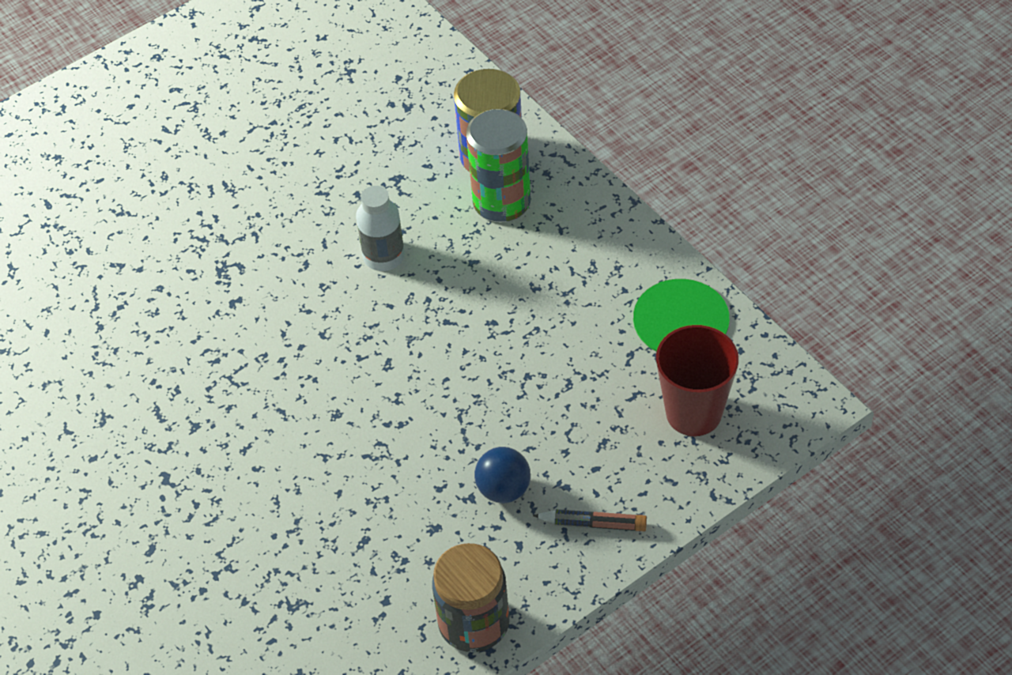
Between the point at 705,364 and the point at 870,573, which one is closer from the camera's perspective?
the point at 705,364

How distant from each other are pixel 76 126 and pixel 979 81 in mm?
1769

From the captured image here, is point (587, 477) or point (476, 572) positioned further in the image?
point (587, 477)

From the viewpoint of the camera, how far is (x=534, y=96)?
3.40m

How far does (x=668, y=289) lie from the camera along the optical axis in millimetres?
2063

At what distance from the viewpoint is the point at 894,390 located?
3.00 metres

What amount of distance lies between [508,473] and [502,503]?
0.129 ft

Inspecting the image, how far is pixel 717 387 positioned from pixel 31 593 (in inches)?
27.86

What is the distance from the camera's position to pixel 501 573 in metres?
1.76

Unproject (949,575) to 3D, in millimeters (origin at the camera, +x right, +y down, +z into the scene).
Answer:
(653, 350, 2798)

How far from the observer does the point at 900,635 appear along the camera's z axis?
274.4 centimetres

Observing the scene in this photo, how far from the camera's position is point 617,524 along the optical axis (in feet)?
6.18

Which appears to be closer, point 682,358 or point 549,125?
point 682,358

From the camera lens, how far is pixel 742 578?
2.81 m

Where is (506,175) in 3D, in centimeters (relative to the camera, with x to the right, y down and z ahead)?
(0.0, -17.6, 206.7)

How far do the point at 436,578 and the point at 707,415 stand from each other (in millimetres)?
343

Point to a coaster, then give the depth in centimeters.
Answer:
[677,309], 204.7 centimeters

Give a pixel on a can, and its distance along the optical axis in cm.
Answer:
(499, 165), 205.2 cm

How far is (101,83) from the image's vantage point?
2.29m
